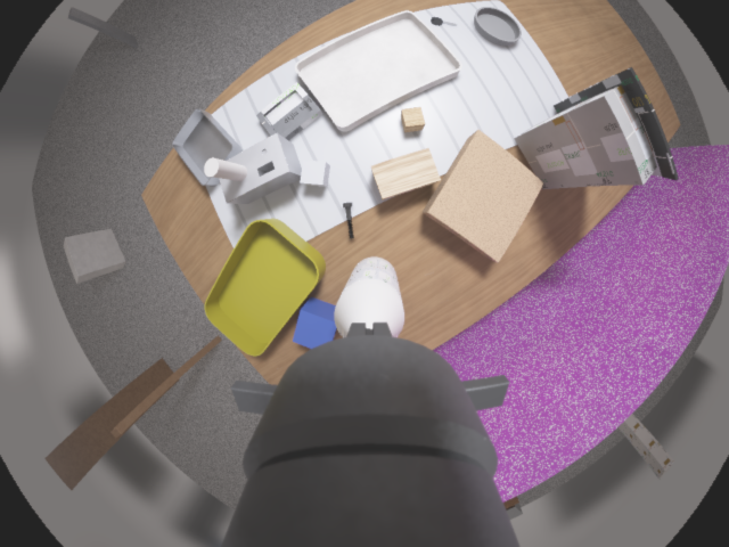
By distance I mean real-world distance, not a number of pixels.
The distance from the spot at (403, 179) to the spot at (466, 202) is 3.4 in.
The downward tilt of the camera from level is 75 degrees.
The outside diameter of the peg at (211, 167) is 0.9 in.
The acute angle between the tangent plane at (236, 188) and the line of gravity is 89 degrees.
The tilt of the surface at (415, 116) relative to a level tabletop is 0 degrees.
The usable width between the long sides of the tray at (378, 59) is 5.6 in.
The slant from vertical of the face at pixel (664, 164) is 20 degrees.
